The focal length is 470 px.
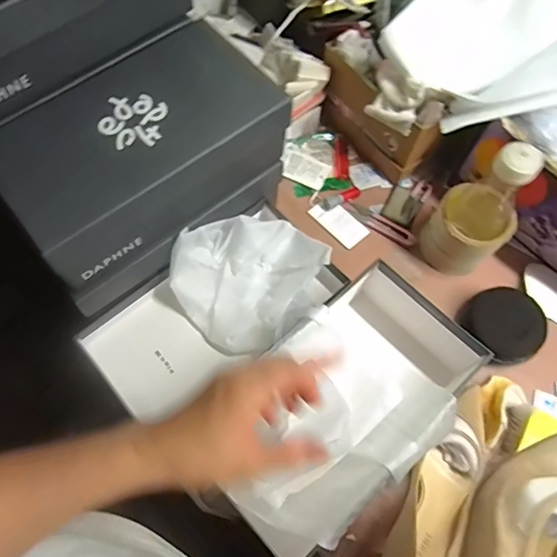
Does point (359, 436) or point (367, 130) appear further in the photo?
point (367, 130)

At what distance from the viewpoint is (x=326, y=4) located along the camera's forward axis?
66.3 cm

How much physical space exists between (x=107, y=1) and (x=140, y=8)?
40 millimetres

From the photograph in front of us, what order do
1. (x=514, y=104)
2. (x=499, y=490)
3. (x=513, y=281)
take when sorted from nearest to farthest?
(x=499, y=490), (x=514, y=104), (x=513, y=281)

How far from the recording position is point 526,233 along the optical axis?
625mm

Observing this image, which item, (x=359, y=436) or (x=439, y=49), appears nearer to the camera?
(x=359, y=436)

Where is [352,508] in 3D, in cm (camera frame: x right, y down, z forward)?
(6.7, 20.9, 42.0)

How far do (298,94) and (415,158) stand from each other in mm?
180

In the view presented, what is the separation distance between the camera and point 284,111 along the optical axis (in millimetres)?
510

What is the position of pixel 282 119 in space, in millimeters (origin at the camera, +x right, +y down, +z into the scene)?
(3, -173, 517)

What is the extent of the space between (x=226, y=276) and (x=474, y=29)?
16.51 inches

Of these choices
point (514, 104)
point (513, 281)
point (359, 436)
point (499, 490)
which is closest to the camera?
point (499, 490)

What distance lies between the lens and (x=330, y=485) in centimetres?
45.7

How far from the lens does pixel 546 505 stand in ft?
0.92

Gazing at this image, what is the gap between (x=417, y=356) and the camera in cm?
59.8

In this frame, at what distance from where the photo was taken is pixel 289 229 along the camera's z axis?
592 mm

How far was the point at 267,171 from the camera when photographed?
0.58m

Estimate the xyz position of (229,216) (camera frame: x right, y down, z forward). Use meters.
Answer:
(-0.062, -0.077, 0.582)

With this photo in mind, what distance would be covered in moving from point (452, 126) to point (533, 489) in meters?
0.41

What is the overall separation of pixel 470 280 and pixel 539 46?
300 millimetres

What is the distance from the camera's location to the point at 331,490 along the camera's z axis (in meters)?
0.45

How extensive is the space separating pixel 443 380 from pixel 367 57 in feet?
1.43

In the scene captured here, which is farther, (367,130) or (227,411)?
(367,130)
